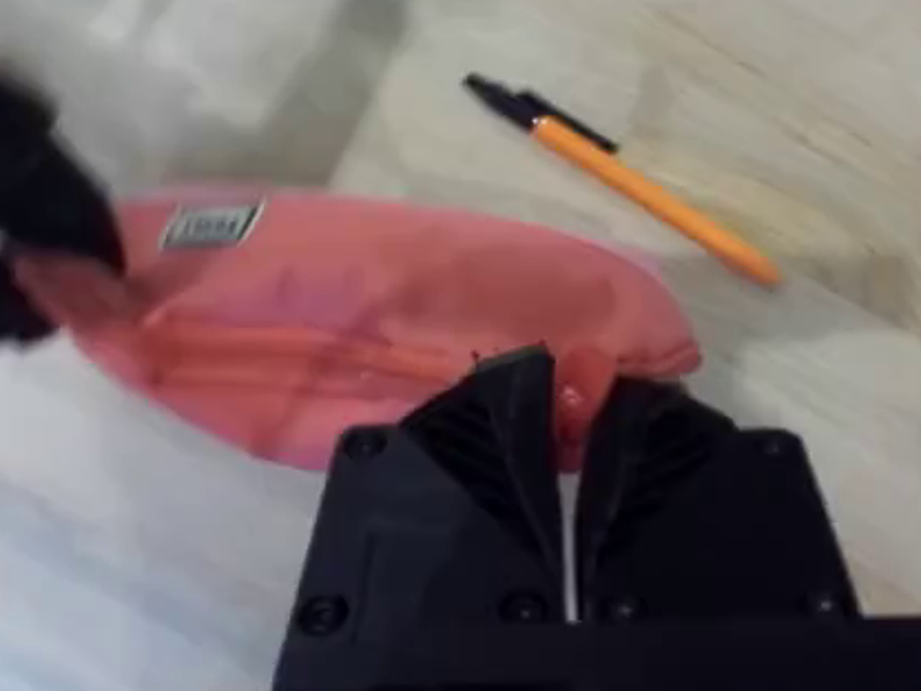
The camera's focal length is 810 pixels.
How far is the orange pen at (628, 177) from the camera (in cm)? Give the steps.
Physical span ≈ 14.3 cm
Edge pixels: (472, 76), (777, 273)
Span in the image = √((777 − 472)² + (273 − 76)²) = 363 px
Distance from the camera = focal length × physical span / span in the image = 810 × 14.3 / 363 = 31.9 cm
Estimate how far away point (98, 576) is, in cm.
32.5
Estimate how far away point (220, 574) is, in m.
0.326
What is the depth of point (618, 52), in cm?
32.5
